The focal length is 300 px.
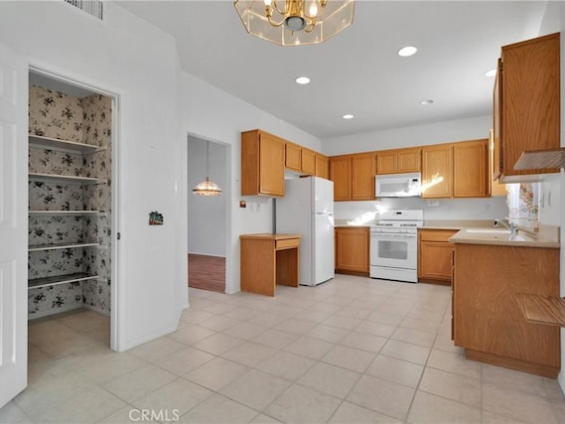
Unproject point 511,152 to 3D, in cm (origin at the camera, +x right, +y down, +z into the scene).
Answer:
(153, -40, 198)

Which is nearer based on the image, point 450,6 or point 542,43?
point 542,43

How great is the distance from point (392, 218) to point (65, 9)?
5063 mm

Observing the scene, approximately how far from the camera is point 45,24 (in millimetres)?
2062

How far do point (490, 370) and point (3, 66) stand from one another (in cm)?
371

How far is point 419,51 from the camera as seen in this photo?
119 inches

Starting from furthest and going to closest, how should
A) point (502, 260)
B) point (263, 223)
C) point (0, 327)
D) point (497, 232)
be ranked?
point (263, 223) → point (497, 232) → point (502, 260) → point (0, 327)

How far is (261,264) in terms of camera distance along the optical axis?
13.5ft

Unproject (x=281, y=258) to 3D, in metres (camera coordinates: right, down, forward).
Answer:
(-0.01, 0.75, 4.86)

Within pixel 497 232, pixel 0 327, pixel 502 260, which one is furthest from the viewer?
pixel 497 232

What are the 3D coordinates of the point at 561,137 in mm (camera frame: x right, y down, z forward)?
(1747, -466, 1859)

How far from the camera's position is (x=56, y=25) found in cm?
212

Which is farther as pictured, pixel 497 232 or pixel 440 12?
pixel 497 232

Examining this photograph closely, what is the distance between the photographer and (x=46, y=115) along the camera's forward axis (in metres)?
3.35

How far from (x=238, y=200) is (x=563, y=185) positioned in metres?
3.46

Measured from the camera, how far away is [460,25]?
2.61 metres

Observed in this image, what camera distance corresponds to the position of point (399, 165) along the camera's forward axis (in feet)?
17.6

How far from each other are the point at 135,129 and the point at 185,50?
1107 mm

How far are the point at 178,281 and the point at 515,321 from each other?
305cm

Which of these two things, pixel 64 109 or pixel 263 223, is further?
pixel 263 223

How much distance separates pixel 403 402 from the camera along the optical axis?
5.82 ft

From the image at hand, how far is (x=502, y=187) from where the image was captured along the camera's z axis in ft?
13.4

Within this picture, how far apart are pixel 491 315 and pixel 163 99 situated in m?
3.29
